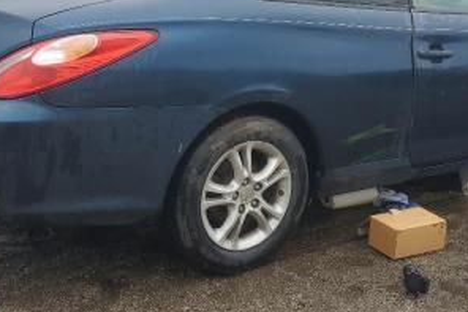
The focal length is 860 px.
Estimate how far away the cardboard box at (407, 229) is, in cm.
400.4
